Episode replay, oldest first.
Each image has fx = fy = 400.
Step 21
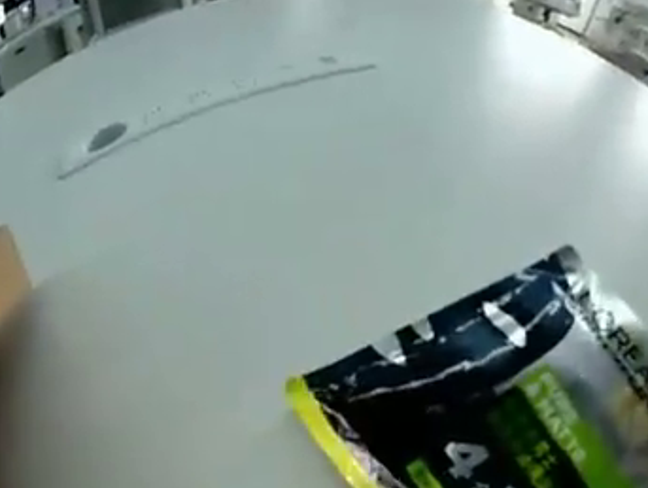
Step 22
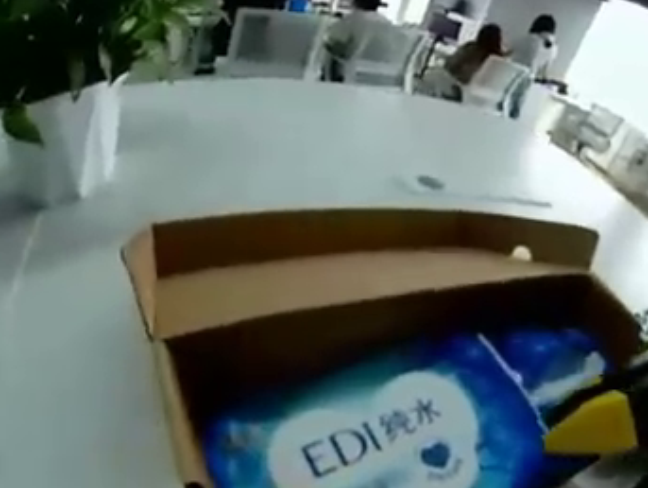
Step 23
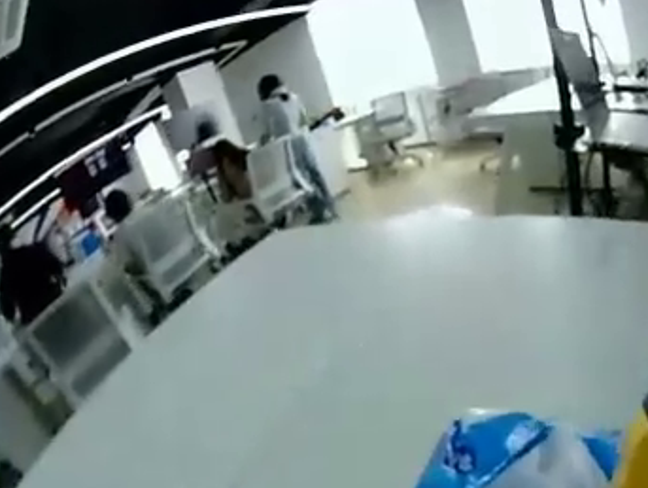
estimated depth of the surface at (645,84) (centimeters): 115.8
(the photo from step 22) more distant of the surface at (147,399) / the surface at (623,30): surface at (623,30)
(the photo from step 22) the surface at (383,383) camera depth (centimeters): 19.5
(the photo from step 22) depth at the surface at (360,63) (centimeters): 247.0
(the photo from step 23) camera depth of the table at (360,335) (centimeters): 54.1
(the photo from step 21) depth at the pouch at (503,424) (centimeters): 12.8
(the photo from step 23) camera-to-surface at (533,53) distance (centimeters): 356.0
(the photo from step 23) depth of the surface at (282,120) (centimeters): 315.1
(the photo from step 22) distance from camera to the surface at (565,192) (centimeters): 68.9
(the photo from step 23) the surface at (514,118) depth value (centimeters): 190.6
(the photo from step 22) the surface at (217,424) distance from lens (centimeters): 17.0
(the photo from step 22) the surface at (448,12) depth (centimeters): 318.8
